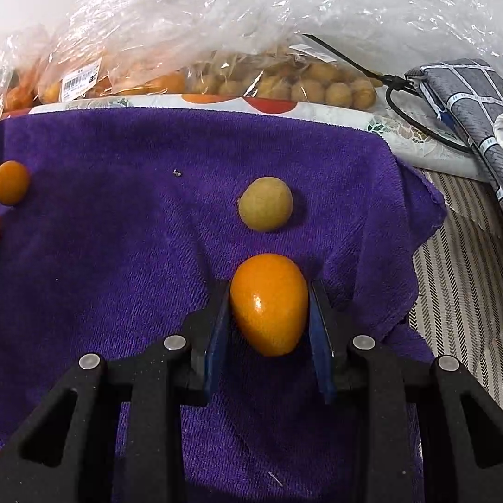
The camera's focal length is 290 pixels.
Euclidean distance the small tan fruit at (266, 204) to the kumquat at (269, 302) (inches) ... 2.0
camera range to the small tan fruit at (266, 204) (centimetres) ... 13.4
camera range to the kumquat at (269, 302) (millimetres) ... 99
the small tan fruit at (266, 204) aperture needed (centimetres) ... 2.7
